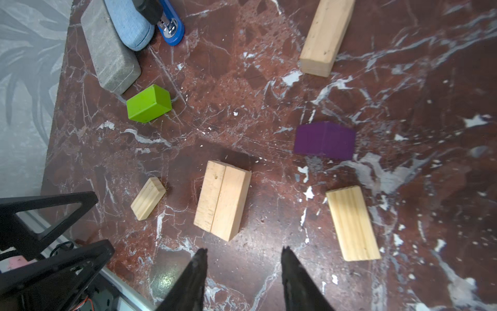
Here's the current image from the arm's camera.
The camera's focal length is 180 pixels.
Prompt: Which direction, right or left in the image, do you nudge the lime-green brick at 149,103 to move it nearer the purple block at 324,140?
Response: right

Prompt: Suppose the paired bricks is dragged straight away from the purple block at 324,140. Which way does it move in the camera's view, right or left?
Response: left

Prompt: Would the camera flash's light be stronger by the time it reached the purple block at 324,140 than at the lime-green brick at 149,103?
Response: yes

